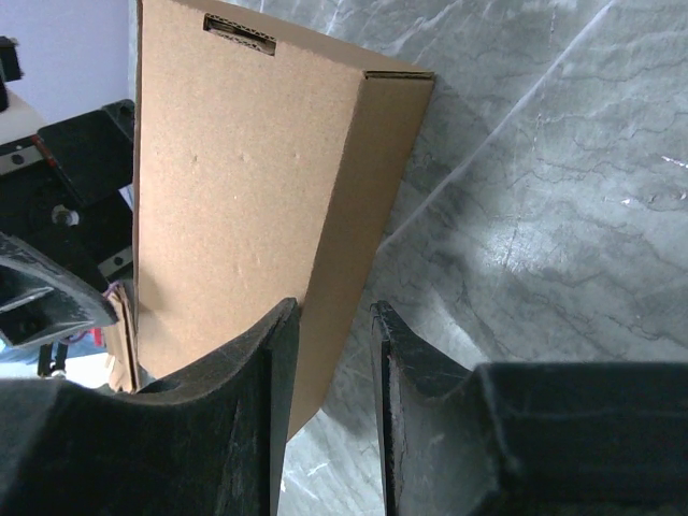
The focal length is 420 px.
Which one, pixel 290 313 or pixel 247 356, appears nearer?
pixel 247 356

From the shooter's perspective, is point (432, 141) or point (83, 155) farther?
point (83, 155)

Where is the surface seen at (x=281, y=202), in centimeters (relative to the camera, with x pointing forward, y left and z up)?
(13.7, 2.3, 1.7)

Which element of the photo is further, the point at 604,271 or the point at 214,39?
the point at 214,39

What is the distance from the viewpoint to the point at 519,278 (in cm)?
12.8

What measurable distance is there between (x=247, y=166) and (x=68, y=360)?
164.0cm

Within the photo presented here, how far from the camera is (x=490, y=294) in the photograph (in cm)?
13.8

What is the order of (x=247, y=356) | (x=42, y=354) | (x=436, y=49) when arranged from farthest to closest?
1. (x=42, y=354)
2. (x=436, y=49)
3. (x=247, y=356)

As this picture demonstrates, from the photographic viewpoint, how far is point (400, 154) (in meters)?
0.153

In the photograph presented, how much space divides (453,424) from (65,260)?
0.268 meters

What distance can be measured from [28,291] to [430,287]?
0.652 feet

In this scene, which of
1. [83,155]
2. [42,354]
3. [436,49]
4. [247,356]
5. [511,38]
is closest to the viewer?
[247,356]

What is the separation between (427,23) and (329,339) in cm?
13.2

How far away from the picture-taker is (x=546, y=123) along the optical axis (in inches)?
4.61

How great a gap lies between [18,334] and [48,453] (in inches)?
9.45

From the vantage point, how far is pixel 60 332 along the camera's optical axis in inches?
8.42

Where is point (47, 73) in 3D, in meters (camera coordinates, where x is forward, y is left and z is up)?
(0.658, 0.479, 0.285)

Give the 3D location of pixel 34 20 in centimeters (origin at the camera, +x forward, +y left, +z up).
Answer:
(61.4, 46.5, 34.3)

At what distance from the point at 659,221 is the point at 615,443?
8.6 cm

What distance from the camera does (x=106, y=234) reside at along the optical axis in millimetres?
280

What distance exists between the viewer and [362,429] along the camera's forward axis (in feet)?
0.676

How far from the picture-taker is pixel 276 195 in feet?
0.449

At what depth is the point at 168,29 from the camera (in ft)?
0.453
